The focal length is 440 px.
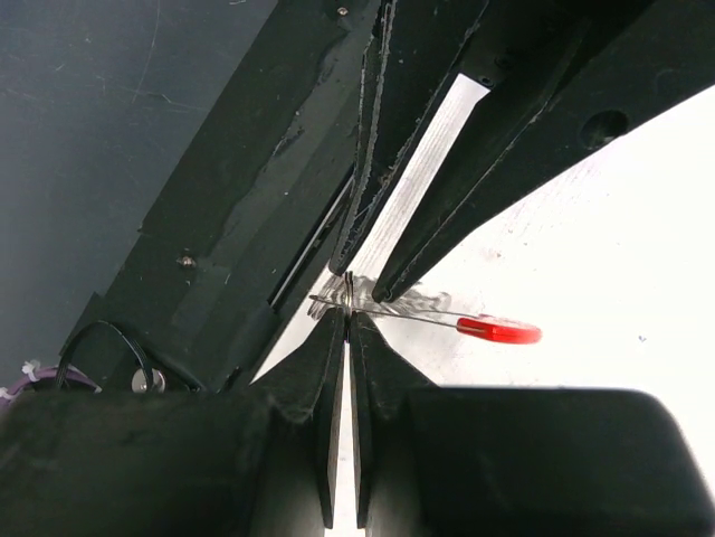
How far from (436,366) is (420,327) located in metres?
0.031

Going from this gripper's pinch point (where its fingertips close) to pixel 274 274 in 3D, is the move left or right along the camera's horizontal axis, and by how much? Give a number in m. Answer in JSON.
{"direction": "left", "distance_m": 0.063}

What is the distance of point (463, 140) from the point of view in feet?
0.419

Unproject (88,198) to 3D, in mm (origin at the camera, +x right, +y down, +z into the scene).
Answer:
(-239, -61, 391)

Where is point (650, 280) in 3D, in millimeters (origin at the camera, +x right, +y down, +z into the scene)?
(211, 9, 311)

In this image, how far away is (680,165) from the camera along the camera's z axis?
1.026 feet

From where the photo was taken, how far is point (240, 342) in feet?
1.179

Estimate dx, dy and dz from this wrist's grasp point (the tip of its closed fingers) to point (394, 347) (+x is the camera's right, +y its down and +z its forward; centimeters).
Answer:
(3.3, 4.3, 18.8)

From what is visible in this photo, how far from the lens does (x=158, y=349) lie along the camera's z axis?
369mm

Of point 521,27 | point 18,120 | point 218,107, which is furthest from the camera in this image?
point 18,120

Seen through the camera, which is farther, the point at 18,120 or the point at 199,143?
the point at 18,120

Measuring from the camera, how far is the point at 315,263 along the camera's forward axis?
35.6 centimetres

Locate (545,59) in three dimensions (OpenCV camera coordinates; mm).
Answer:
(41, -45, 95)

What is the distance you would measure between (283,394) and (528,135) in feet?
0.247

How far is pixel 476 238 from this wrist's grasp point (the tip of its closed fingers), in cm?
21.1

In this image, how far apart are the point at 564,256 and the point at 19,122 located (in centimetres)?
49.5

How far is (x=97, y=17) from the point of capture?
0.402 meters

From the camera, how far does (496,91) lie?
0.120 meters

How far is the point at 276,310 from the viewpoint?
35.9 centimetres

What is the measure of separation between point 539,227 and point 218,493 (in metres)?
0.333

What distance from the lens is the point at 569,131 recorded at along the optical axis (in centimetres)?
9.4

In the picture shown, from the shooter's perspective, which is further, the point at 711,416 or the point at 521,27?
the point at 711,416

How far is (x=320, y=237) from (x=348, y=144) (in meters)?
0.078

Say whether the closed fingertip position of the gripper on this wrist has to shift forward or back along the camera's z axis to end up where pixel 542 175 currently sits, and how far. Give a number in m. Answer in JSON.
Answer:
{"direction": "back", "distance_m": 0.047}

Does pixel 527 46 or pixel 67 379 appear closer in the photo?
pixel 527 46

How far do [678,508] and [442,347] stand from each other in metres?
0.309

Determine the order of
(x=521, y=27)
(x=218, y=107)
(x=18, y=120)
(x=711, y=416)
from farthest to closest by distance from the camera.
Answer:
(x=18, y=120) → (x=218, y=107) → (x=711, y=416) → (x=521, y=27)
